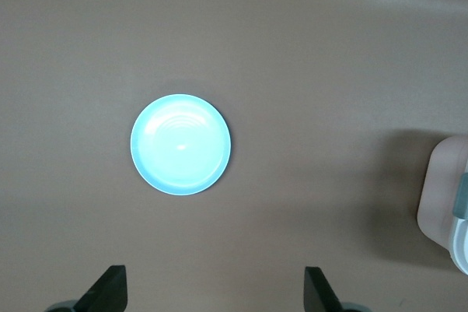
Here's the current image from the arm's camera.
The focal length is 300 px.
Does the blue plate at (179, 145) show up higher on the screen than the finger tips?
yes
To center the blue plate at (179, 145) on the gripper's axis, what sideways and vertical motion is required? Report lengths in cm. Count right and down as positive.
[-9.2, -7.3]
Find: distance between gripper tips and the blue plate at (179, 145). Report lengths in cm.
42.4
